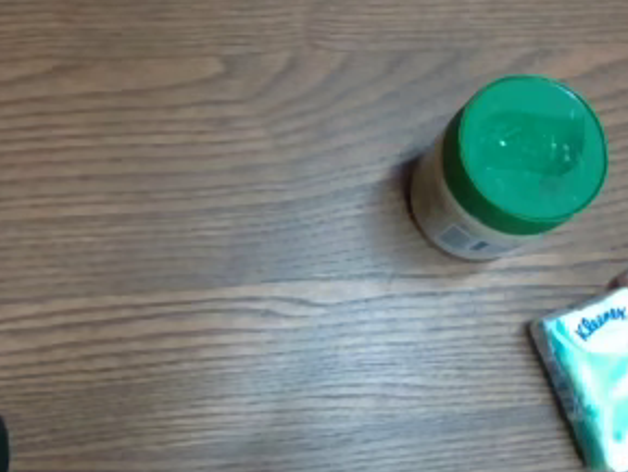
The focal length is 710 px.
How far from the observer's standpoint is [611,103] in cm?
39.1

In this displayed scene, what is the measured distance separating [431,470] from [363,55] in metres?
0.215

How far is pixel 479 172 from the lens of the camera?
11.12 inches

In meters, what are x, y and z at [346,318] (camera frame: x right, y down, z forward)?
(0.016, 0.040, 0.349)

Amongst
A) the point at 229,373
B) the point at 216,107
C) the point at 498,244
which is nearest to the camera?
the point at 498,244

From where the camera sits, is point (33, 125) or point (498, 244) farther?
point (33, 125)

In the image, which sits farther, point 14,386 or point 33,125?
point 33,125

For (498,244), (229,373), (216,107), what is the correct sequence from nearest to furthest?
(498,244)
(229,373)
(216,107)

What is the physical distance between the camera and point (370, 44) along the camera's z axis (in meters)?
0.384

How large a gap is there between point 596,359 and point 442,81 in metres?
0.164

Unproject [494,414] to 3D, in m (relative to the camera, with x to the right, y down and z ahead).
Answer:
(0.088, 0.086, 0.346)

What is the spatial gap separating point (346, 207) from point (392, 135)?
0.047 m

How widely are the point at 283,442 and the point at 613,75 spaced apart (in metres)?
0.271

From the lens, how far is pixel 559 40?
1.302 feet

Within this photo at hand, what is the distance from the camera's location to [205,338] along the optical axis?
0.340 m

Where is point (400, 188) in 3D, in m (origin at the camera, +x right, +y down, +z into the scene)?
(0.045, -0.025, 0.367)

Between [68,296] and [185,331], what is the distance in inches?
2.26

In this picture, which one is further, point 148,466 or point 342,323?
point 342,323

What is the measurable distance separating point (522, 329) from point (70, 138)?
0.247 meters

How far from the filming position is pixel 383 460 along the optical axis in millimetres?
337

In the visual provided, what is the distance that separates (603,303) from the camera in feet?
1.102

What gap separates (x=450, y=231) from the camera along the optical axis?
327mm

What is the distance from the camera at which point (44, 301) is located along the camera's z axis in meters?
0.336
